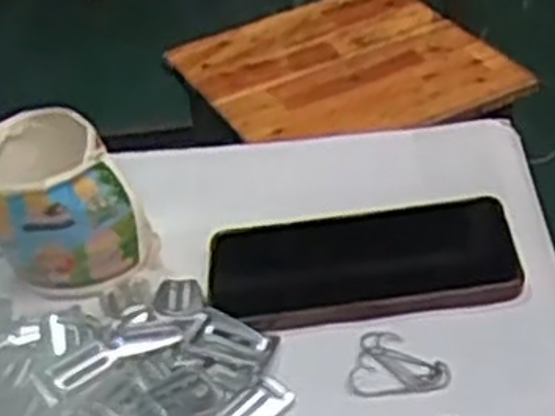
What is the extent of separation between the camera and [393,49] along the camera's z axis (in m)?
1.099

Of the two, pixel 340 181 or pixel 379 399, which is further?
pixel 340 181

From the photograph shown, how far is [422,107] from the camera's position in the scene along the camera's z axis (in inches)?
40.47

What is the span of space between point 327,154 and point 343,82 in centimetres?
41.9

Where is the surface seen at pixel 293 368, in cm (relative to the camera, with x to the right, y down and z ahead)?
(0.8, 8.1, 50.9)

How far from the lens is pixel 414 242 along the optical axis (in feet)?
1.878

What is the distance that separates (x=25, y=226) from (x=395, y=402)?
0.719 feet

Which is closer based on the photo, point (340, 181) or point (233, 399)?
point (233, 399)

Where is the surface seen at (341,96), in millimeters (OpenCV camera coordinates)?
(67, -115, 1050)

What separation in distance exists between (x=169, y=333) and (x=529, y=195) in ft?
0.722

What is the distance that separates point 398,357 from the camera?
19.83 inches

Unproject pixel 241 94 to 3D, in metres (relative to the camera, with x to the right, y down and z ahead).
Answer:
(-0.036, -0.117, 1.063)

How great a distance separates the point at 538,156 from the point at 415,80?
2.988 ft

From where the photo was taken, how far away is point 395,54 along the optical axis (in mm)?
1091

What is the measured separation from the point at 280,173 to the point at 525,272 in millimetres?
179

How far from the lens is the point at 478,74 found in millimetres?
1030

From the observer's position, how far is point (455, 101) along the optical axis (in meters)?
1.017

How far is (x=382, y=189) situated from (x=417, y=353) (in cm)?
13.3

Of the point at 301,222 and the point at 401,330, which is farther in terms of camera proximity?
the point at 301,222

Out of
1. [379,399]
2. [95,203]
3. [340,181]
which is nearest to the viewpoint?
[379,399]

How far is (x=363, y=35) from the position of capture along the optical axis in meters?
1.130

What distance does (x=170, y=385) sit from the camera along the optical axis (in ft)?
1.641

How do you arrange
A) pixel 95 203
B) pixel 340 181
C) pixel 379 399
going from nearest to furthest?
pixel 379 399 → pixel 95 203 → pixel 340 181
